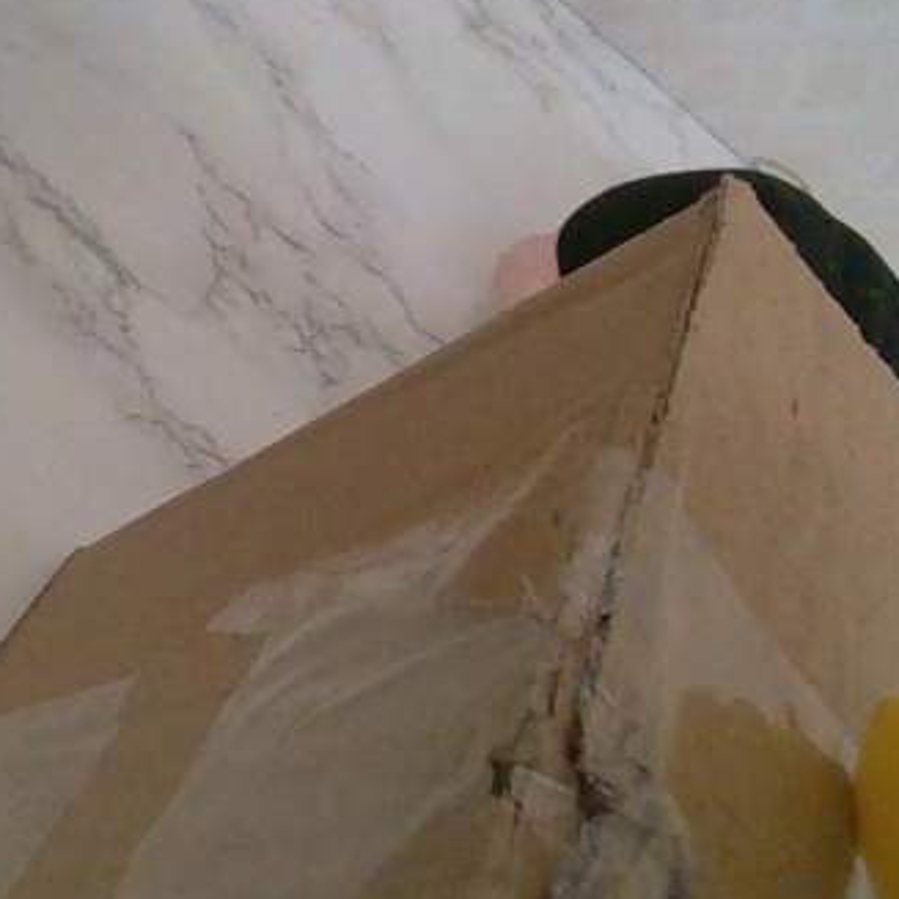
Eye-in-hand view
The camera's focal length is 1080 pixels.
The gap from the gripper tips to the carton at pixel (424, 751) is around 1.6 cm.
